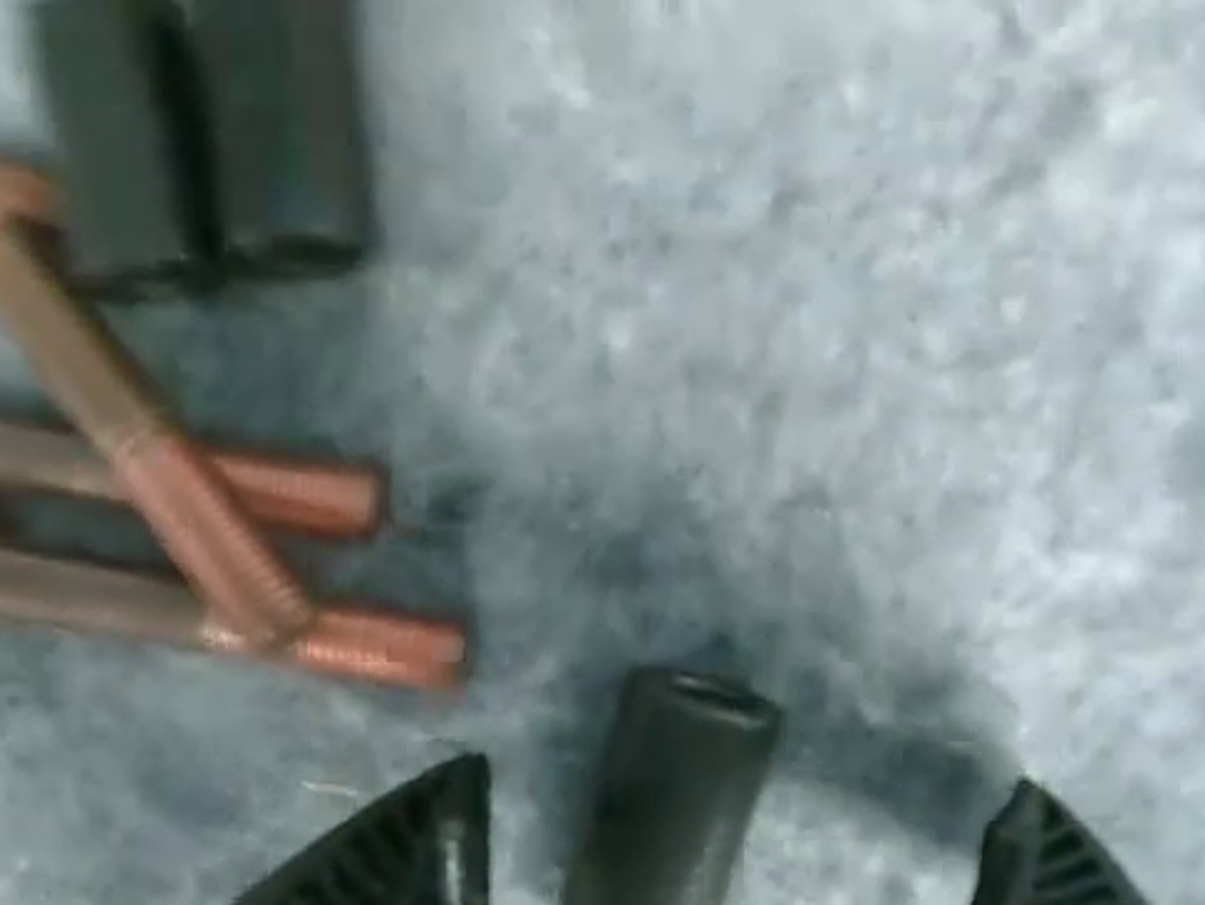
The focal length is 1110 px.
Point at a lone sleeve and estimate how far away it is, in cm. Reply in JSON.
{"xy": [660, 831], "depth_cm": 11.6}
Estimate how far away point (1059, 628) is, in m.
0.119
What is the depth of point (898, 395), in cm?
12.1
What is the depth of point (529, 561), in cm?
13.0
